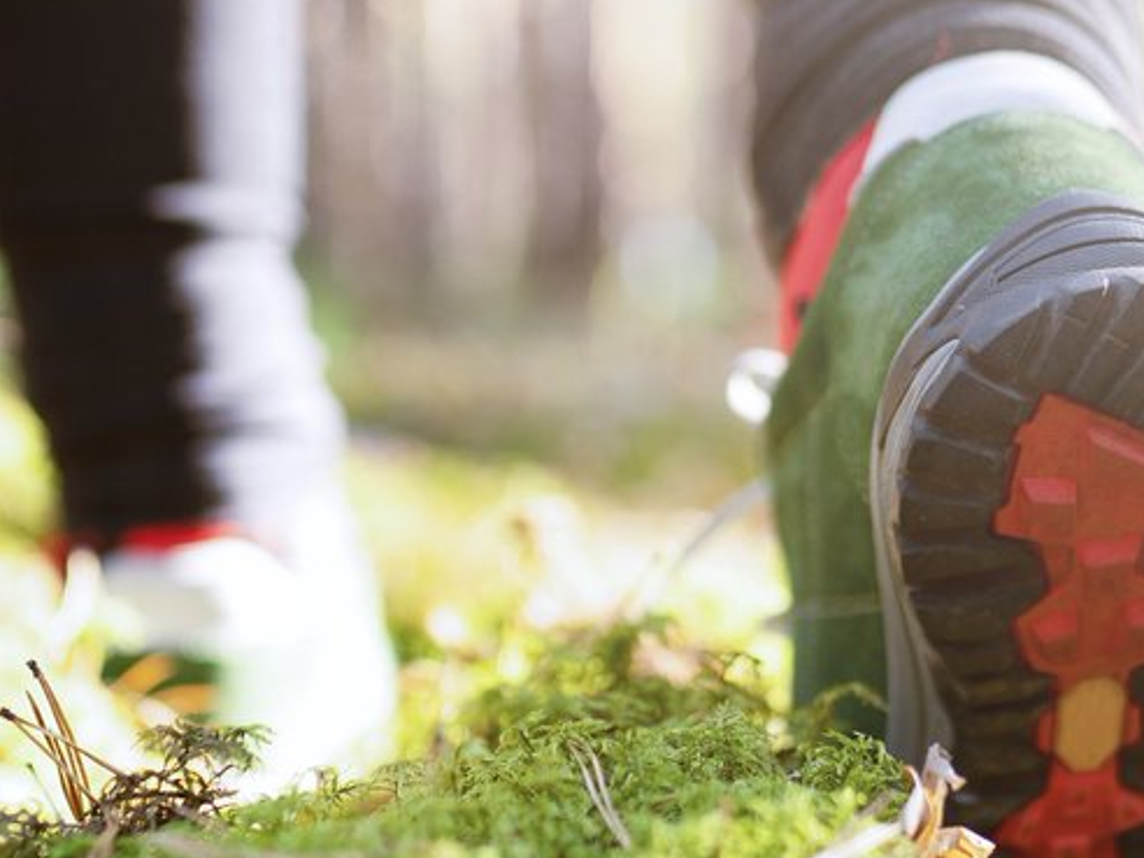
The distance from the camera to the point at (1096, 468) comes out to 38.4 cm.
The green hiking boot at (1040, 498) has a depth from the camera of 38.6 cm.
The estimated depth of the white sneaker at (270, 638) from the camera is 54.7 cm.
